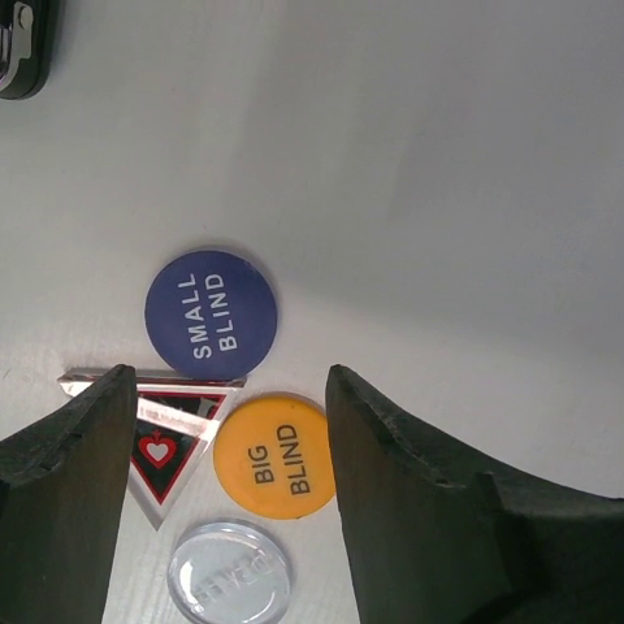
### How much jaw opening does the blue dealer button near (211, 308) require?
0.048 meters

